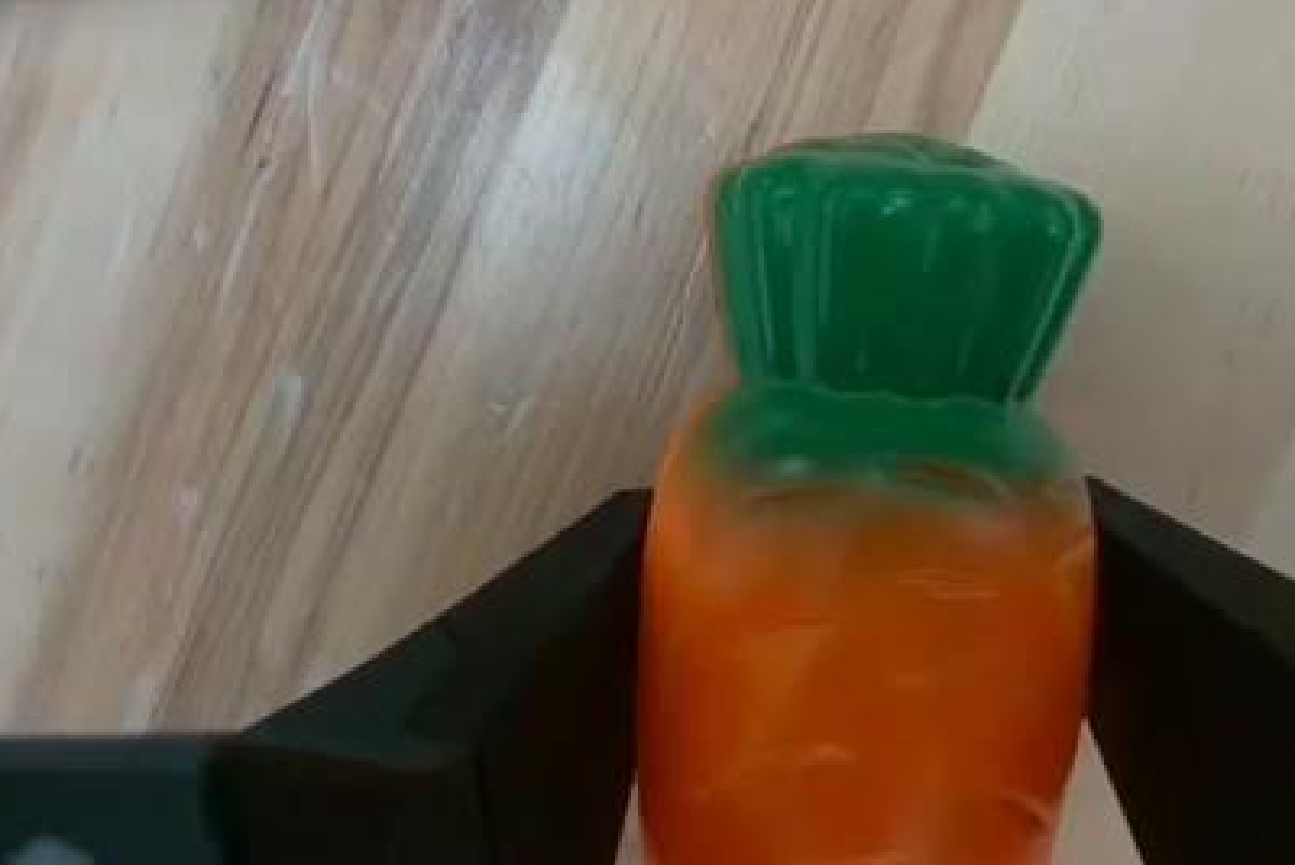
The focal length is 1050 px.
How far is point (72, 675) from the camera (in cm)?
12.3
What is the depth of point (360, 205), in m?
0.12
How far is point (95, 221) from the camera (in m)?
0.12
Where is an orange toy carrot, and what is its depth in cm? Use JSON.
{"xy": [869, 630], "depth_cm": 8.1}
